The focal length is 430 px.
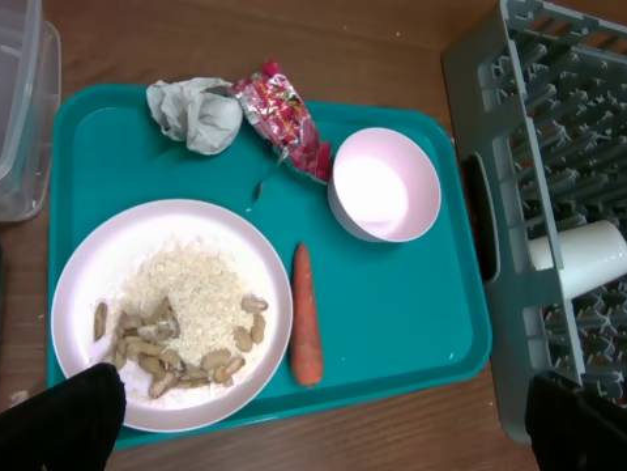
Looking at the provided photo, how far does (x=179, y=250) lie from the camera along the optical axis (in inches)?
14.63

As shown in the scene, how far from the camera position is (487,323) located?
45.5 centimetres

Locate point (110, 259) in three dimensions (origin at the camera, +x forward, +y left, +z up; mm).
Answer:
(349, 165, -20)

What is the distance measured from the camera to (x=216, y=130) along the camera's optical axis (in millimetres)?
391

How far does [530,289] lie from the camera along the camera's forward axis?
425 millimetres

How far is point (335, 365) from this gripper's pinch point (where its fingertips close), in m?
0.319

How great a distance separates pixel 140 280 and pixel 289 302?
127 mm

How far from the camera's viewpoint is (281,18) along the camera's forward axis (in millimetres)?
491

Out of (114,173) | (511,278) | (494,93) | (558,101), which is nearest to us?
(114,173)

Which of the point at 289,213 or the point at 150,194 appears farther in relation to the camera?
the point at 289,213

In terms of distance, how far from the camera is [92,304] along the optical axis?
0.337 m

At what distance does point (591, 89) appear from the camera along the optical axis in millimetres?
601

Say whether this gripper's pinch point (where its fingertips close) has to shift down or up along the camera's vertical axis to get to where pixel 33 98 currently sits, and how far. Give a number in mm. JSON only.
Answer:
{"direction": "up", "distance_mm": 125}

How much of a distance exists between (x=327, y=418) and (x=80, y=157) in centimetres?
31.9

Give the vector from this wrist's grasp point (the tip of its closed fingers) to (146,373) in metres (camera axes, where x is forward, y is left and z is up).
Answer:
(0.242, 0.133, -0.075)

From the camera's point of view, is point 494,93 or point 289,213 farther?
point 494,93

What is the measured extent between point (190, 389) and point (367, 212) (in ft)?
0.776

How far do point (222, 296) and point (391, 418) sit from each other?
20.2 cm

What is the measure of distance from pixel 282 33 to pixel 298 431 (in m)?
0.420

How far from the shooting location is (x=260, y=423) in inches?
14.52

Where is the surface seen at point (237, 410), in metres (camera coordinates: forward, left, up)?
(0.344, 0.061, -0.141)

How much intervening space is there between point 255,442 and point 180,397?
7.6 cm

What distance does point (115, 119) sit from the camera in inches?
15.40

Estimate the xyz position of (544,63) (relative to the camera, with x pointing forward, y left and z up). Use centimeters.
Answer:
(57.5, -32.0, 23.9)

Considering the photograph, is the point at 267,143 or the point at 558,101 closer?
the point at 267,143

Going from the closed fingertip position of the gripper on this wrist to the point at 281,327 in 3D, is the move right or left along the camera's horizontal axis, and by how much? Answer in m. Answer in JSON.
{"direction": "left", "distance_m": 0.030}

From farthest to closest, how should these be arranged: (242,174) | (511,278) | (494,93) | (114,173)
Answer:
(494,93), (511,278), (242,174), (114,173)
